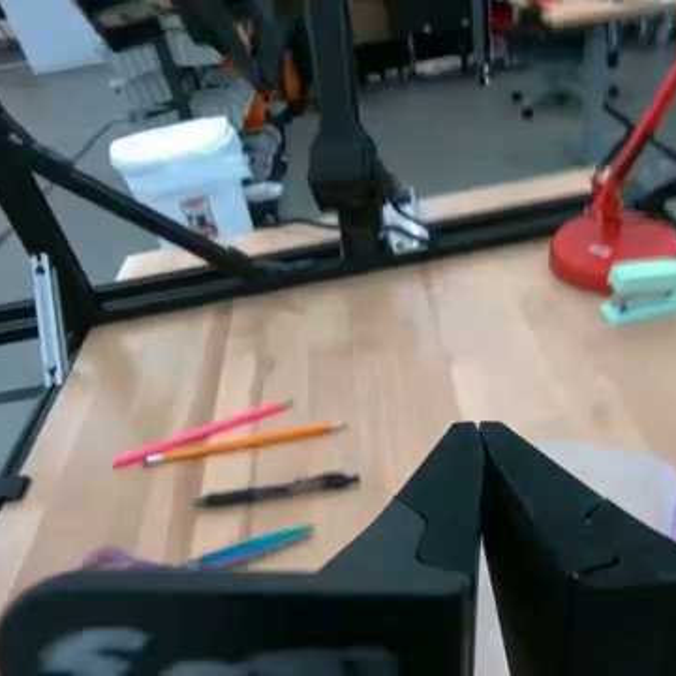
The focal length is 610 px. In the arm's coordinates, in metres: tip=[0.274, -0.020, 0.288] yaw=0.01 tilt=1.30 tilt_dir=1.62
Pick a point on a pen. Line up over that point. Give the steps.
Pen: at (327, 481)
Where the gripper would land: below the picture
Gap right in the picture ≈ -0.130 m
Gap up in the picture ≈ 0.260 m
Picture right, in the arm's axes = (cos(yaw), sin(yaw)) = (cos(0.01), sin(0.01)) = (1.000, 0.010)
Picture up, in the arm's axes = (-sin(yaw), cos(yaw)) = (-0.010, 1.000)
Move = gap right * picture right + gap up * picture up = -0.130 * (1.000, 0.010) + 0.260 * (-0.010, 1.000) = (-0.133, 0.259) m
New position = tip + move = (0.274, -0.020) + (-0.133, 0.259) = (0.141, 0.239) m
Length of the move = sqrt((-0.133)^2 + 0.259^2) = 0.291 m
Lined up to begin with (within 0.02 m)? 0.291 >= 0.02, so no
